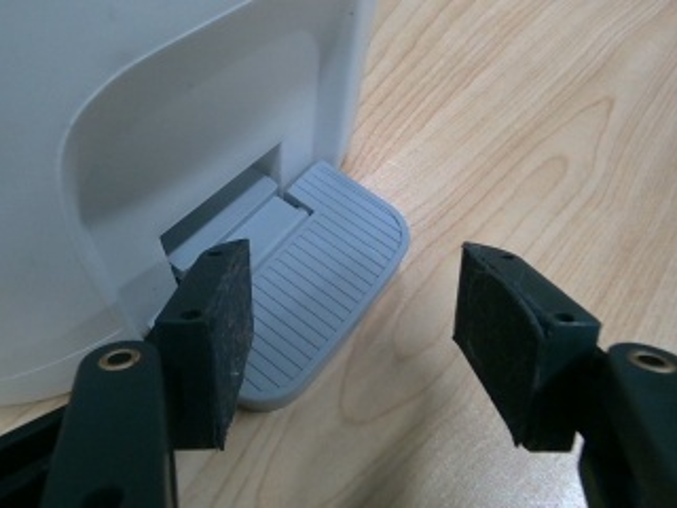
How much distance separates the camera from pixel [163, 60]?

About 6.1 centimeters.

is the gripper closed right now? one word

No

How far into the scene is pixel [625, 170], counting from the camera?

About 17.0 centimeters.

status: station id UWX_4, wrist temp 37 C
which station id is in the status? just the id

UWX_4

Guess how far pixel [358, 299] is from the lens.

About 12.0 centimeters.

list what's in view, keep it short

grey ribbed pedal, pale plastic housing, black gripper fingers, wood-grain surface

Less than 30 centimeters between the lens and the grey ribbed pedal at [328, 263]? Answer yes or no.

Yes.

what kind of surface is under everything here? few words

light wood-grain surface

